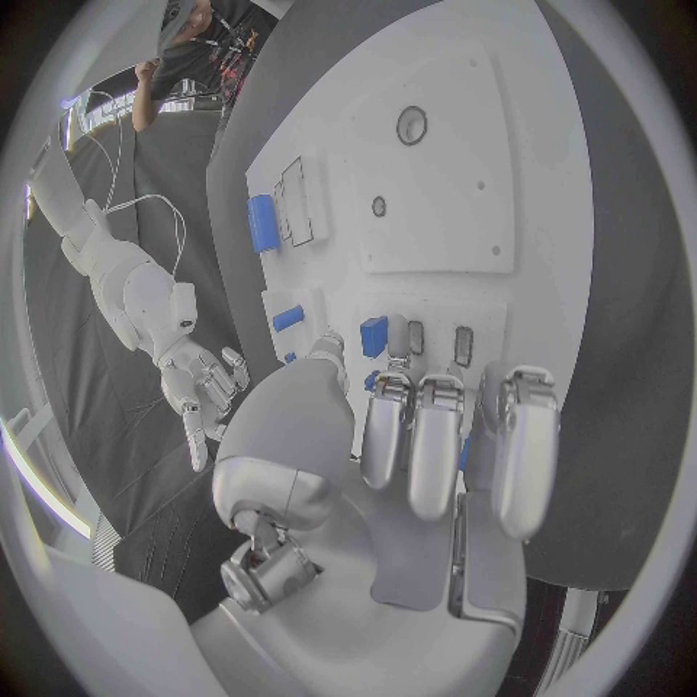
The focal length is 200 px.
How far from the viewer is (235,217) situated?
333mm

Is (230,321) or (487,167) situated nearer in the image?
(487,167)

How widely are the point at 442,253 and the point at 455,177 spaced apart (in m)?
0.037

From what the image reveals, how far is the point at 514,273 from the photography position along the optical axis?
0.085 metres

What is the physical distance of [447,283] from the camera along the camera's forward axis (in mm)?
115

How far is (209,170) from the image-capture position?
1.227ft

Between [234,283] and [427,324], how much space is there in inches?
19.59

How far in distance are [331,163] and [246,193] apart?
0.240 metres

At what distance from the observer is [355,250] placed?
0.157 meters

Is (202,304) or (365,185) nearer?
(365,185)

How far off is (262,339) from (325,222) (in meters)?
0.323

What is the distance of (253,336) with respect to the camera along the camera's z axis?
1.506ft

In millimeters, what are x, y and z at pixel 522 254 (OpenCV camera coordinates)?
(92, -42, 78)

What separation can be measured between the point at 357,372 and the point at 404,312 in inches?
3.35

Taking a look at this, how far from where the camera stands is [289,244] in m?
0.218

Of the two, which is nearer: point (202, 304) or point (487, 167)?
point (487, 167)

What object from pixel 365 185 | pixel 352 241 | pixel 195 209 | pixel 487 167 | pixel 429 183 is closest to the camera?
pixel 487 167

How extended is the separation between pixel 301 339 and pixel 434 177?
0.657 ft

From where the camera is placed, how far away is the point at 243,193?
0.284m

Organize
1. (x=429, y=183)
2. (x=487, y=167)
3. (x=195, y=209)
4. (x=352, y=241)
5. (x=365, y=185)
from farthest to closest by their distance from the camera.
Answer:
(x=195, y=209) → (x=352, y=241) → (x=365, y=185) → (x=429, y=183) → (x=487, y=167)

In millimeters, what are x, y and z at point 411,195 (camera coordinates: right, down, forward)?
(37, -78, 104)

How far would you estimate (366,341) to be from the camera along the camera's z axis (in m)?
0.138

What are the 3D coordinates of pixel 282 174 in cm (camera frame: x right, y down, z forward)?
(-7.0, -14.1, 15.8)
